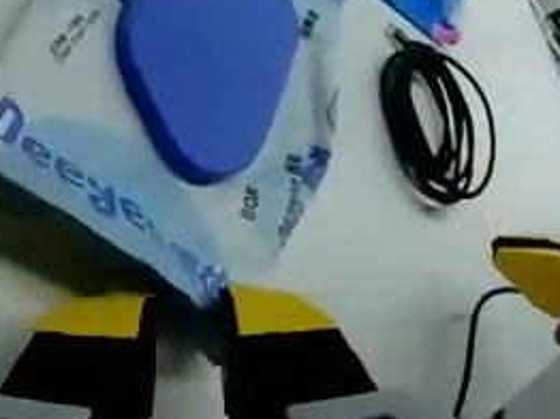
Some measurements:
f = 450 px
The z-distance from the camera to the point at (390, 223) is 240 millimetres.
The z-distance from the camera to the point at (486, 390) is 301 millimetres.
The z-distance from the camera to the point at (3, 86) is 97 millimetres.
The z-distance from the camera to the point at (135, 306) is 100 millimetres.
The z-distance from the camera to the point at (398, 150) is 259 millimetres.
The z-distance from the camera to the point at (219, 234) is 148 millimetres.
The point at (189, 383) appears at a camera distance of 140 millimetres.
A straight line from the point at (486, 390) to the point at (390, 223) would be 180 millimetres long.
